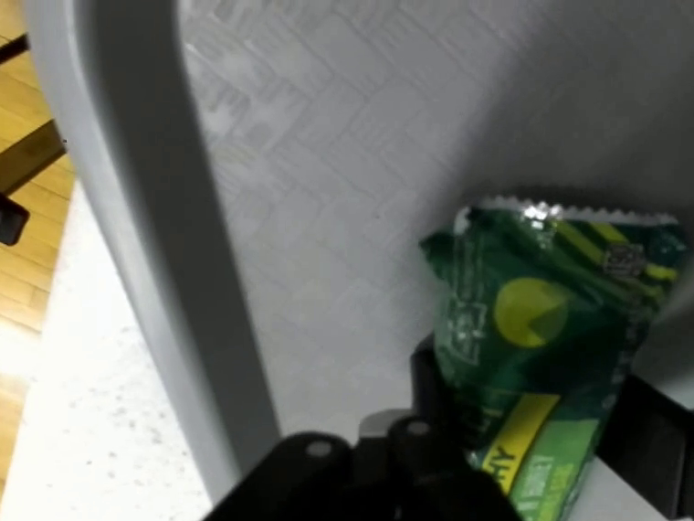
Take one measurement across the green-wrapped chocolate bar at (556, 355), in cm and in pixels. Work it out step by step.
Real size ≈ 4.2 cm
Edge pixels: (441, 302), (620, 385)
Size in pixels = √((620 - 441)² + (385 - 302)²) = 197 px
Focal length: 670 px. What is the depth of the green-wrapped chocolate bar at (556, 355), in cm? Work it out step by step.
Depth = focal length × real size / size in pixels = 670 × 4.2 / 197 = 14.3 cm
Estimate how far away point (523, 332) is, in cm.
13.5
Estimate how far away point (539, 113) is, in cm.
13.1
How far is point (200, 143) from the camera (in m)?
0.140
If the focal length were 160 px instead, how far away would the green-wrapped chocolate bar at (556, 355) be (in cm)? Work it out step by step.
Depth = focal length × real size / size in pixels = 160 × 4.2 / 197 = 3.4 cm
